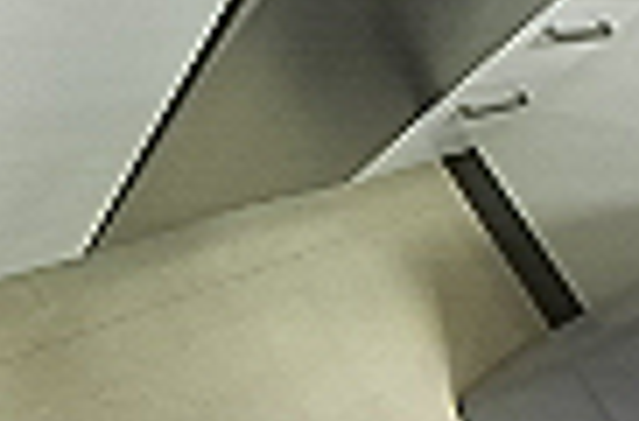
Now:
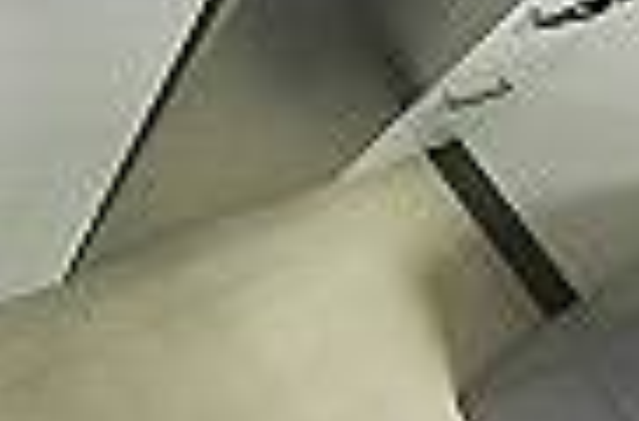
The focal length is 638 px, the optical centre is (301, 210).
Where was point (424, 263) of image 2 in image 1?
[432, 265]
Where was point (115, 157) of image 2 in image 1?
[137, 144]
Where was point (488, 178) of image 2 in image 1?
[501, 188]
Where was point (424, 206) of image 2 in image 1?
[437, 212]
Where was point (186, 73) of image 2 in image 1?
[207, 67]
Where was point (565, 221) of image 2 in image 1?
[574, 233]
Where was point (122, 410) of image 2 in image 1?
[131, 382]
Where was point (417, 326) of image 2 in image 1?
[421, 326]
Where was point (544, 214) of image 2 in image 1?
[553, 225]
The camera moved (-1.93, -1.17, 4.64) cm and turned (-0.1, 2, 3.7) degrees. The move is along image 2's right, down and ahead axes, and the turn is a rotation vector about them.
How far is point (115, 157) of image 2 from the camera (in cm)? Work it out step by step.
Same point in image 1: (137, 144)
Lens distortion: small
With the camera's turn undone = (137, 144) rotated by (0.1, -2, -3.7) degrees = (109, 154)
Parallax in x = 109 - 115 = -6 px, too small to triangulate
Depth ≈ 74.0 cm
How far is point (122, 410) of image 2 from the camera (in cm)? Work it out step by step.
Same point in image 1: (131, 382)
Lens distortion: small
With the camera's turn undone = (131, 382) rotated by (0.1, -2, -3.7) degrees = (119, 394)
Parallax in y = 394 - 410 = -16 px
Pixels from centre = 394 - 210 = 184 px
Depth = (focal length × move down - pixels from centre × move ahead) / parallax = (638 × (-1.17) - 184 × 4.64) / (-16) = (-746.46 - 853.76) / (-16) = -1600.22 / (-16) = 100.0 cm
